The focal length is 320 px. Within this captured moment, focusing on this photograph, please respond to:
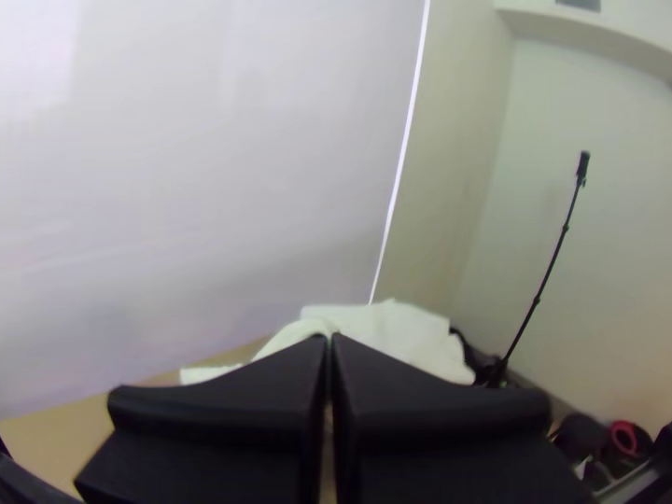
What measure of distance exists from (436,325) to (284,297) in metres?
0.44

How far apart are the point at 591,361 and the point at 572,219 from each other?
2.817 feet

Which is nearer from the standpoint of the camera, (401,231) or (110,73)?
(110,73)

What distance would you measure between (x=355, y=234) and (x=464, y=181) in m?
0.76

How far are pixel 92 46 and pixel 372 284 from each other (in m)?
1.11

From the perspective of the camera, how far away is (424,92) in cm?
96.4

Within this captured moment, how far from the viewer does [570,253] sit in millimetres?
1425

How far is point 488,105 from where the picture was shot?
1336 mm

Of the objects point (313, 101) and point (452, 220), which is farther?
point (452, 220)

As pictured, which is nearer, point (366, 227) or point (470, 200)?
point (366, 227)

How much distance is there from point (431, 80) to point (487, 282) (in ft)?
4.36

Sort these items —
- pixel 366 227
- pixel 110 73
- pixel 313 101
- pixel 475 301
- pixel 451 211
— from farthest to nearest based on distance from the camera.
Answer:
pixel 475 301 > pixel 451 211 > pixel 366 227 > pixel 313 101 > pixel 110 73

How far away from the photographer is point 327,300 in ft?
3.38

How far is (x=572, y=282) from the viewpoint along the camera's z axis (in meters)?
1.44

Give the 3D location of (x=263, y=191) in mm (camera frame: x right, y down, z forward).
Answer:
(-163, -137, 707)

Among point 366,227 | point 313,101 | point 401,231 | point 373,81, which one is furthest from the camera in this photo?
point 401,231

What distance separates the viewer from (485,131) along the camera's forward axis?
141.1cm

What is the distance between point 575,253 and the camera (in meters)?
1.40

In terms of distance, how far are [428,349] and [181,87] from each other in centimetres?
65.0

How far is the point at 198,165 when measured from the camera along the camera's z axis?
0.57m

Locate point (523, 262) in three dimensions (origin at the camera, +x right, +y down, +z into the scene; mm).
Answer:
(1090, 58, 1651)

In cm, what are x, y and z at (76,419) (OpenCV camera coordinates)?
(-47.4, 30.5, 38.2)

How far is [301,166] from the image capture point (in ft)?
2.46
